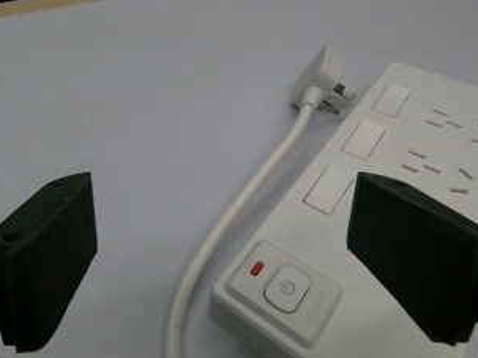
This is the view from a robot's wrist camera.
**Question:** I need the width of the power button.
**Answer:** 13 millimeters.

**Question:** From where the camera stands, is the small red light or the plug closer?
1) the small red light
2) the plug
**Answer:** 1

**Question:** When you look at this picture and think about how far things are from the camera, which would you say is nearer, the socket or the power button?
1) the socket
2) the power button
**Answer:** 2

